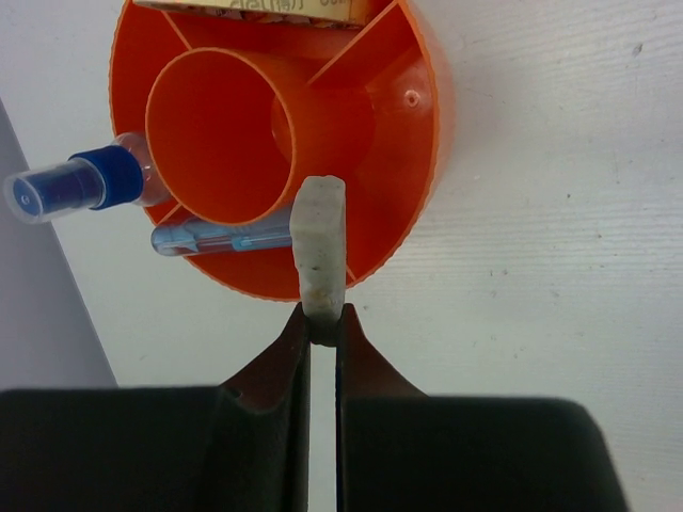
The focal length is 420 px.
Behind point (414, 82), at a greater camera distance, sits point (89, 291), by 0.18 metres.
